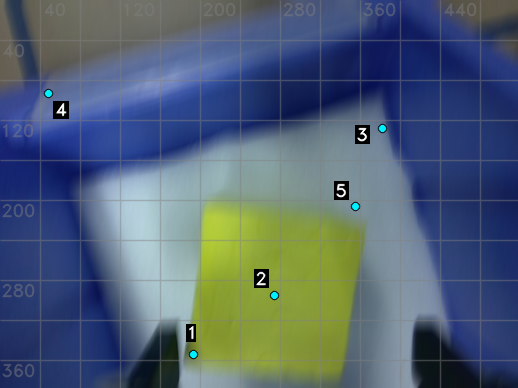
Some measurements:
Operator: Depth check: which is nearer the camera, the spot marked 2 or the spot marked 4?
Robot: The spot marked 2.
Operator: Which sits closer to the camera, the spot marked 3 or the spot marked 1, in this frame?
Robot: The spot marked 1.
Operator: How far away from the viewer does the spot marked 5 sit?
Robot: About 0.197 m.
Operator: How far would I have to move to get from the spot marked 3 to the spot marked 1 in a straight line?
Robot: About 0.143 m.
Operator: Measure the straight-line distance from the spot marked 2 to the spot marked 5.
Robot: About 0.078 m.
